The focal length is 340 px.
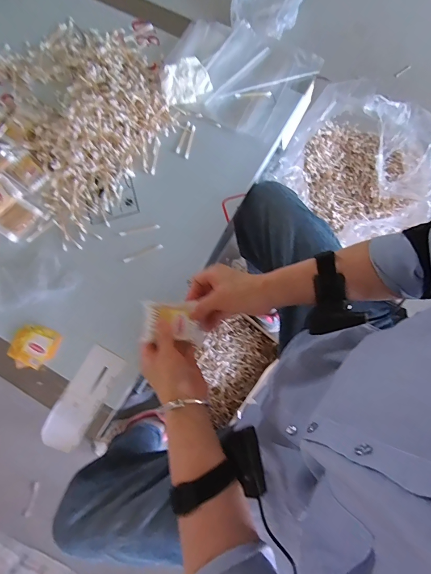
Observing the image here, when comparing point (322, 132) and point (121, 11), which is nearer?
point (121, 11)

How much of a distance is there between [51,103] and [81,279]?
1.197 feet

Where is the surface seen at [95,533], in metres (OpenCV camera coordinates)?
(-0.166, 0.342, 0.483)

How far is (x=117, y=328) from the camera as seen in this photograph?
0.571 m

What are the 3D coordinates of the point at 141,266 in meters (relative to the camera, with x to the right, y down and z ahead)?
(-0.130, -0.036, 0.597)

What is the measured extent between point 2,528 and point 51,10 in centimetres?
126.7

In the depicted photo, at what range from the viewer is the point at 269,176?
30.81 inches

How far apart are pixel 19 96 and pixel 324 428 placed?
30.81 inches

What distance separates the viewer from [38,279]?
1.930 ft

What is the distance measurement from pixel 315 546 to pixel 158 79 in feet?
2.467

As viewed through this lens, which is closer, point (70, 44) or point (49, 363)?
point (49, 363)

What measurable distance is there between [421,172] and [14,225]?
0.949 m

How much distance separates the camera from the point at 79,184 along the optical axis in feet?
2.005

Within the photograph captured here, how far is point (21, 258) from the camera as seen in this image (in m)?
0.598

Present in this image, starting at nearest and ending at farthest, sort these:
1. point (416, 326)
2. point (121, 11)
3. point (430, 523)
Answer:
point (430, 523)
point (416, 326)
point (121, 11)

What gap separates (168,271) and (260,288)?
225 millimetres

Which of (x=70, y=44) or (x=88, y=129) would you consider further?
(x=70, y=44)

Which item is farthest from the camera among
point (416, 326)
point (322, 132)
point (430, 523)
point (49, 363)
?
point (322, 132)

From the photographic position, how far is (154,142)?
635 millimetres

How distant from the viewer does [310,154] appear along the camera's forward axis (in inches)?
36.64

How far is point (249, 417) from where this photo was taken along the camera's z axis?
0.512 metres

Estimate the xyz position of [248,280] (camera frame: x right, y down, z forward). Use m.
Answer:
(0.042, -0.008, 0.428)

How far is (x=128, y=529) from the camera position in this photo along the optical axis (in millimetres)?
483
